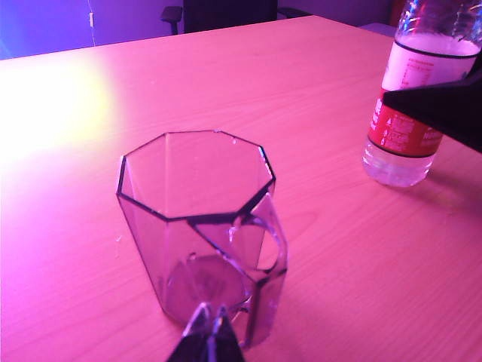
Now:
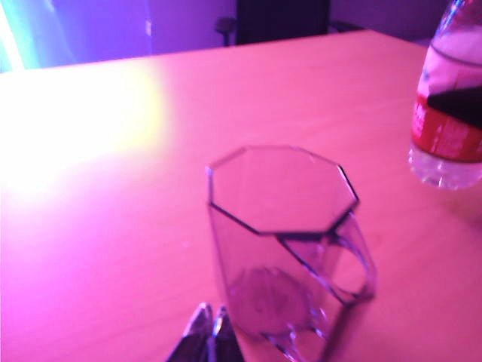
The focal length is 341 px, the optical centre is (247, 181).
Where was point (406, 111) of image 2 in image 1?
[347, 92]
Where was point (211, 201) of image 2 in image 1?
[120, 191]
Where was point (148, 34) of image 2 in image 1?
[91, 25]
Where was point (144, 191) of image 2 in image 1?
[75, 187]
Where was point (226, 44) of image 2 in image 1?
[174, 32]
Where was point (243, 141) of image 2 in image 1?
[185, 129]
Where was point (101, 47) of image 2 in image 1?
[42, 40]
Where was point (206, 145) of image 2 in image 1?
[145, 135]
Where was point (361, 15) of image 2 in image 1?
[311, 1]
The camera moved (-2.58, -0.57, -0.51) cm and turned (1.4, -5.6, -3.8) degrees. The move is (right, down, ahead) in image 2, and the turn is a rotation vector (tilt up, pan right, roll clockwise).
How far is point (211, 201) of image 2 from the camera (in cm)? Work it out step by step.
Match in image 1: (120, 191)
Lens distortion: small
Corrected for the turn = (120, 191) rotated by (-1.4, 5.6, 3.8) degrees = (156, 192)
Parallax in x = 156 - 211 = -55 px
Pixels from centre = 156 - 247 = -91 px
Depth = (focal length * move right - pixels from centre * move ahead) / parallax = (341 * (-2.58) - (-91) * (-0.51)) / (-55) = (-879.78 - 46.41) / (-55) = -926.19 / (-55) = 16.8 cm
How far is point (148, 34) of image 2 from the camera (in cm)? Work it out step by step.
Match in image 1: (91, 25)
Lens distortion: small
Corrected for the turn = (91, 25) rotated by (-1.4, 5.6, 3.8) degrees = (141, 32)
Parallax in x = 141 - 148 = -7 px, too small to triangulate
Depth ~ 171.3 cm
